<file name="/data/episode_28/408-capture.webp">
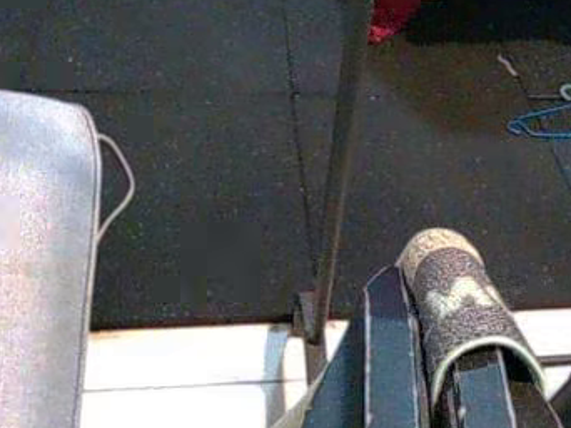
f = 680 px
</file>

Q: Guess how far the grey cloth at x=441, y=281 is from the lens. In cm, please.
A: around 9.1 centimetres
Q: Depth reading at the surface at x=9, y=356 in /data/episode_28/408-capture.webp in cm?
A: around 48.2 centimetres
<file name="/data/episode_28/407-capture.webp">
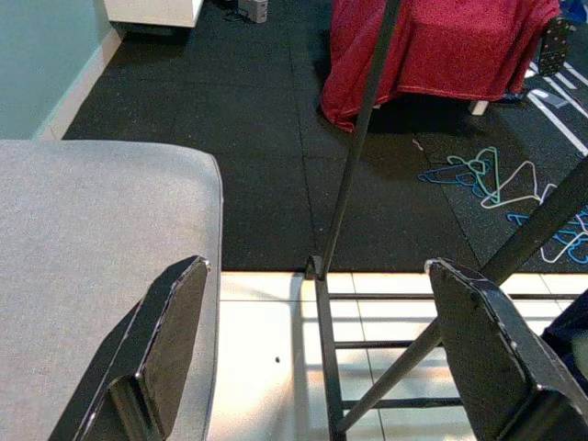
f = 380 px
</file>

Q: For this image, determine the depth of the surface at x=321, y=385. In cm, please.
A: around 77.3 centimetres
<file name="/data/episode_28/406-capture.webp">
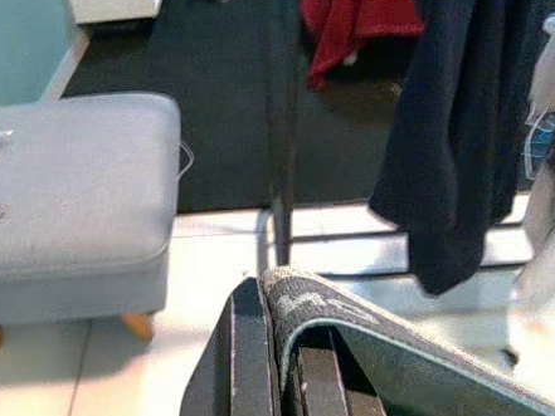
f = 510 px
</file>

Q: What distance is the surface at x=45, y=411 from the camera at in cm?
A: around 95.1 centimetres
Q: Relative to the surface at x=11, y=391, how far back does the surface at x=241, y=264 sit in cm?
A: around 27.4 centimetres
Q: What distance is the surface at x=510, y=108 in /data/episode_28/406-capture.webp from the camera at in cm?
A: around 77.3 centimetres
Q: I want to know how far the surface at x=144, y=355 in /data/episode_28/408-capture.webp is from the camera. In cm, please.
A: around 89.1 centimetres
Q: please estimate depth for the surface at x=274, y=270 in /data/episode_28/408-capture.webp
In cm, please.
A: around 99.1 centimetres
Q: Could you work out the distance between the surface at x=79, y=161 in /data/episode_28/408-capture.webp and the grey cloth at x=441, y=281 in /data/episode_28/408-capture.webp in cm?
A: around 56.7 centimetres
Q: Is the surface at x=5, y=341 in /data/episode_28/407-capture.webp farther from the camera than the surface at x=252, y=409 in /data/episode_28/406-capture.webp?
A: yes
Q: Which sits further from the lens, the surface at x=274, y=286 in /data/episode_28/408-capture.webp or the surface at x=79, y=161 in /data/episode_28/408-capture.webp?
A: the surface at x=274, y=286 in /data/episode_28/408-capture.webp
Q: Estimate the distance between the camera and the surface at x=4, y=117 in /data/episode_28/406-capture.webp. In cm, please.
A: around 110.2 centimetres
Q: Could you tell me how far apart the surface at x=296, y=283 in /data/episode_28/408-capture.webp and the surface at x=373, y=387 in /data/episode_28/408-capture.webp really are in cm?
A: around 90.6 centimetres
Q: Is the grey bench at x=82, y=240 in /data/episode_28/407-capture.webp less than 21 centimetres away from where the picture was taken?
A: no
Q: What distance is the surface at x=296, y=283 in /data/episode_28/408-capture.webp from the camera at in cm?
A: around 97.8 centimetres
